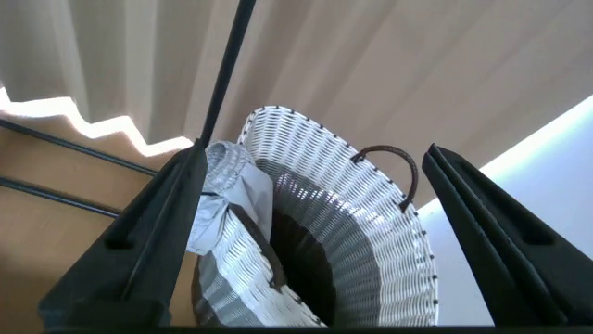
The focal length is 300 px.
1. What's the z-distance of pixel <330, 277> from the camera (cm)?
76.7
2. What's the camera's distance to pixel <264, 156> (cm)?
71.8
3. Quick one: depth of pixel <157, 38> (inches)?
26.2
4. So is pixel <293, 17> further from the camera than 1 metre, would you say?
no
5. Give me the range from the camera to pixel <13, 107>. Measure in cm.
82.8
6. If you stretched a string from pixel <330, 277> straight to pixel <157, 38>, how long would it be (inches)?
27.9
